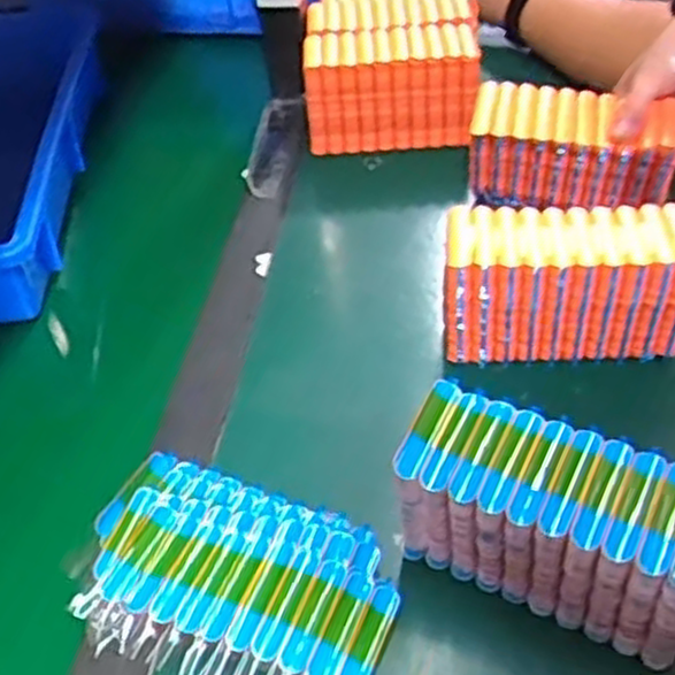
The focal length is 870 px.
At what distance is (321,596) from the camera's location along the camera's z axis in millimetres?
457

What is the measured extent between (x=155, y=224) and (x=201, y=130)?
0.14 metres

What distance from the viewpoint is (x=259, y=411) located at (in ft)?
1.89

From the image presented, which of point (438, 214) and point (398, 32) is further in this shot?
point (398, 32)

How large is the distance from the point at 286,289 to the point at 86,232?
24.0 centimetres

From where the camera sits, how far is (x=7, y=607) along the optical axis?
0.76 meters

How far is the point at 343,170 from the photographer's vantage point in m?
0.83

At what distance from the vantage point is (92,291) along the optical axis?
78.6cm

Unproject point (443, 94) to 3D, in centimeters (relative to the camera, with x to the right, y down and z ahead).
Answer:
(9.7, -22.2, 79.8)

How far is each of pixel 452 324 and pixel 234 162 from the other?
41.6cm

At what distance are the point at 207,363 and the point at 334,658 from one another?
301 mm

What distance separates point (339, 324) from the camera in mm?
651

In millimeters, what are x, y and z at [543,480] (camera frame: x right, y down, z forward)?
(103, 72, 435)

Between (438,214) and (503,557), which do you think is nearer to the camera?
(503,557)

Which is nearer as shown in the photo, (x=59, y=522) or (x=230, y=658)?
(x=230, y=658)

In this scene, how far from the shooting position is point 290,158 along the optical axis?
0.83 meters

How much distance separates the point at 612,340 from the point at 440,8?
46.7 centimetres

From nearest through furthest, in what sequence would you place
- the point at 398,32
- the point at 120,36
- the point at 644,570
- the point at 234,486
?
the point at 644,570
the point at 234,486
the point at 398,32
the point at 120,36

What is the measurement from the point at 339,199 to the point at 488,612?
431 millimetres

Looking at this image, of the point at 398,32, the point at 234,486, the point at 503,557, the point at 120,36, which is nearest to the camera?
the point at 503,557

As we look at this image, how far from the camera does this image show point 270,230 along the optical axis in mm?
739

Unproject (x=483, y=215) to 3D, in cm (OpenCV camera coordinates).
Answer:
(9.6, -8.0, 57.0)

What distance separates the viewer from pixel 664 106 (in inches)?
26.52
